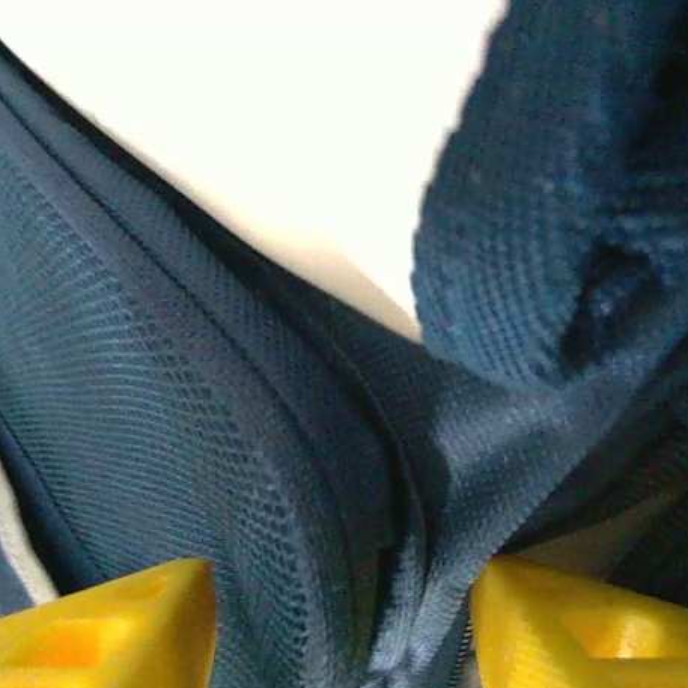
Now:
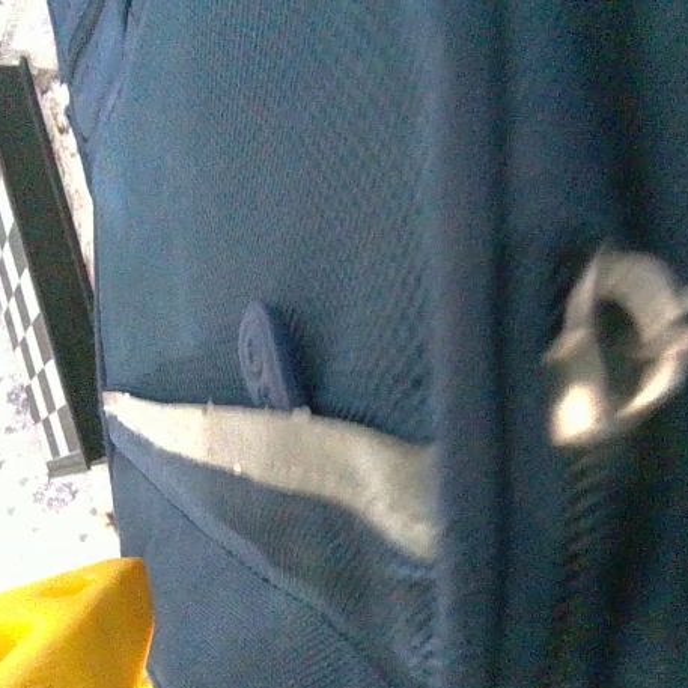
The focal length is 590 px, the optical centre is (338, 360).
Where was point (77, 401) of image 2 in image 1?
out of view
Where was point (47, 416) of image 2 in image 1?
out of view
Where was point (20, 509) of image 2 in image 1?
out of view
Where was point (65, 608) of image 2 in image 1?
on the gripper
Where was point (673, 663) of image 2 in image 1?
on the gripper
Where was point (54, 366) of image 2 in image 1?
out of view
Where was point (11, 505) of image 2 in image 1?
out of view
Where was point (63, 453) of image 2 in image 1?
out of view
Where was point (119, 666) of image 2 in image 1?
on the gripper
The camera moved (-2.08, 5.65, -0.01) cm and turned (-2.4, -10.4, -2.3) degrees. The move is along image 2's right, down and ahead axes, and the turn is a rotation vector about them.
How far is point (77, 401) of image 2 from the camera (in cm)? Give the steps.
In image 1: out of view, so can't triangulate
Depth by eye ~ 47.2 cm
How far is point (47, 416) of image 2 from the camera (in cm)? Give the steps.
In image 1: out of view, so can't triangulate
Depth by eye ~ 54.5 cm
